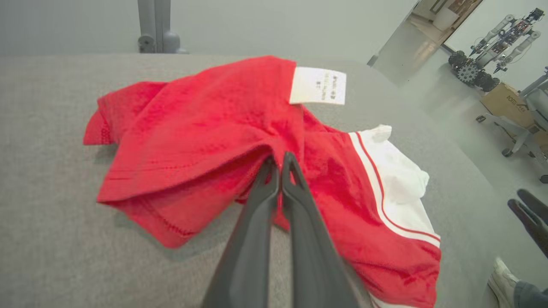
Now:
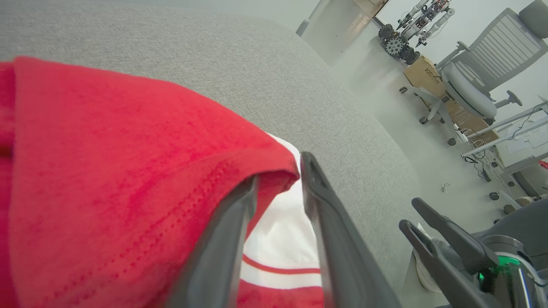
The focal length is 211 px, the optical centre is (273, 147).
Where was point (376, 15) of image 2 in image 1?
[445, 42]
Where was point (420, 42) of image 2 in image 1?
[499, 68]
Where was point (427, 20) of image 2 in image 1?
[506, 45]
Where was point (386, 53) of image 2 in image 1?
[458, 80]
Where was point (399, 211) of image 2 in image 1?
[483, 219]
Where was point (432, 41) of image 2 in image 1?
[513, 67]
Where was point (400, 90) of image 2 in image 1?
[477, 119]
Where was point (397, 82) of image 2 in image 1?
[472, 111]
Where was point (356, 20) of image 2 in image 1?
[421, 48]
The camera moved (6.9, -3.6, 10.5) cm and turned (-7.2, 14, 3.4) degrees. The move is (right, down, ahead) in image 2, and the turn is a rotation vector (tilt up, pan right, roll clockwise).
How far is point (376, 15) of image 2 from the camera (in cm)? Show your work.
Match in image 1: (445, 42)
Lens distortion: too large to triangulate
Depth ≈ 381.0 cm
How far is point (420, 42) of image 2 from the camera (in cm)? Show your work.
Match in image 1: (499, 68)
Lens distortion: too large to triangulate
Depth ≈ 299.0 cm
